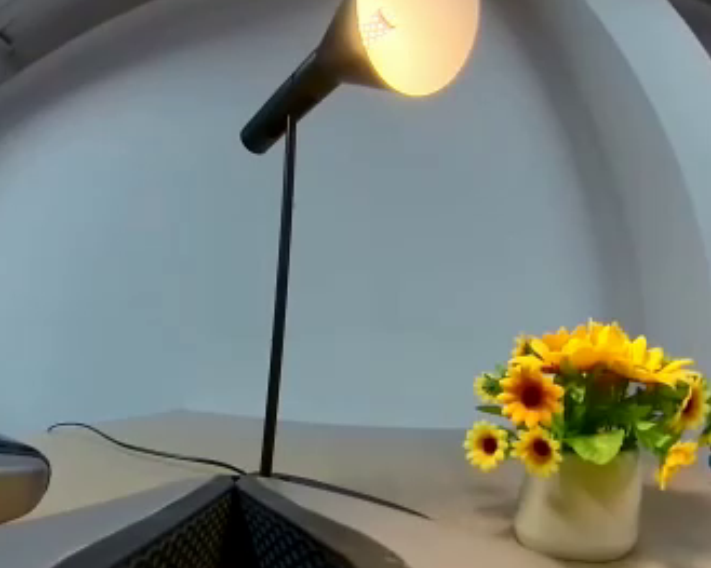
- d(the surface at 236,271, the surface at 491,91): 1.016 metres
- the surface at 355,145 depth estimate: 0.984 metres
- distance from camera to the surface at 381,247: 0.902 metres
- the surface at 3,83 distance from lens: 1.205 metres
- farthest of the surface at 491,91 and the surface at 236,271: the surface at 491,91
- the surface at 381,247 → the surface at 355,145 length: 0.331 metres
